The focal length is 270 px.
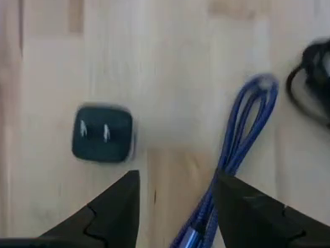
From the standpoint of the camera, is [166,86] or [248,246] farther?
[166,86]

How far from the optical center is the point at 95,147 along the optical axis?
147 mm

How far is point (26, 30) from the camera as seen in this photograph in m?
0.194

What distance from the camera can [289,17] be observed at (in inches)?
8.07

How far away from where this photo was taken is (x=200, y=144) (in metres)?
0.190

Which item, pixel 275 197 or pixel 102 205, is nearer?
pixel 102 205

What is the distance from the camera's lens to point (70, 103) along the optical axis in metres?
0.189

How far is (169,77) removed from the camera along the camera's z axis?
0.195 m

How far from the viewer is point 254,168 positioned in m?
0.189

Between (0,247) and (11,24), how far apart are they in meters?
0.205

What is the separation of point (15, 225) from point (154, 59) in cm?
14.9

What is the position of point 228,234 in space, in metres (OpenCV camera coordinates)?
(0.021, 0.036, 0.089)

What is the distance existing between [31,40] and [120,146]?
11.2 centimetres

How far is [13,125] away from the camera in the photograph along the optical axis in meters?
0.185

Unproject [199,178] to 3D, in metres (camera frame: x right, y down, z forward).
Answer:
(0.023, 0.037, 0.187)

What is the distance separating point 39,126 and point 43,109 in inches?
0.50

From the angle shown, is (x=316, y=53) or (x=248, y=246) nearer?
(x=248, y=246)
